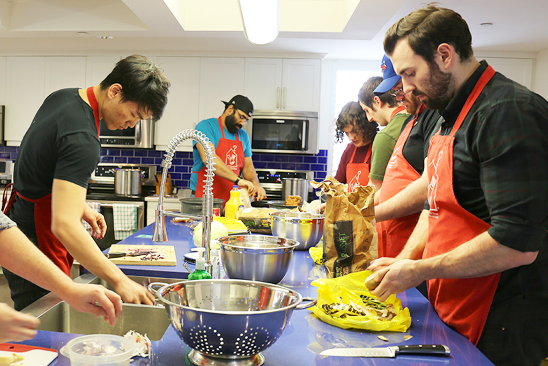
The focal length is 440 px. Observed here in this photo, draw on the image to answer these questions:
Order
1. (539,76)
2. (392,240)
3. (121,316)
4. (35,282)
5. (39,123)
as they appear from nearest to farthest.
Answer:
1. (35,282)
2. (121,316)
3. (39,123)
4. (392,240)
5. (539,76)

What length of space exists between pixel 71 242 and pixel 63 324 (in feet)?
0.82

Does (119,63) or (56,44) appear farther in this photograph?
(56,44)

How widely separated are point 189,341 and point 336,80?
4.78 meters

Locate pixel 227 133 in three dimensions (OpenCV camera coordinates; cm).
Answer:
(-42, -45, 396)

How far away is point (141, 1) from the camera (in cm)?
337

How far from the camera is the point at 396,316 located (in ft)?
3.76

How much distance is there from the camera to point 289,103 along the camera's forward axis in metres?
4.88

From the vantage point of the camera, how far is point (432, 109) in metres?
1.42

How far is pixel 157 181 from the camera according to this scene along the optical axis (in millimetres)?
5140

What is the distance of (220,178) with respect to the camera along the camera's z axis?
3.94m

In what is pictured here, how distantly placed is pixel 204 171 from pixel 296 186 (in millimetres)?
1228

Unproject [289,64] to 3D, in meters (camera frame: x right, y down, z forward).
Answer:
(0.17, -1.31, 4.84)

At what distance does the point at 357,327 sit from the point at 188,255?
2.92 ft

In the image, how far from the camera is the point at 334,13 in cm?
401

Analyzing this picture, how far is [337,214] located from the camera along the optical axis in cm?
144

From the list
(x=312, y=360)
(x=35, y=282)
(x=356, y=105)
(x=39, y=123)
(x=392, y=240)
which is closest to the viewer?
(x=312, y=360)

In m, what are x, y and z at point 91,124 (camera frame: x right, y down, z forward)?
(-0.64, -0.21, 1.53)

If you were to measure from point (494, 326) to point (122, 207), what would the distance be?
12.9ft

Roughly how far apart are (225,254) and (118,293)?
0.34 metres

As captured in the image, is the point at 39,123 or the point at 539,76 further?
the point at 539,76

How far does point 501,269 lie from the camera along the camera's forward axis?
3.65 feet

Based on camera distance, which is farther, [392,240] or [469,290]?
[392,240]
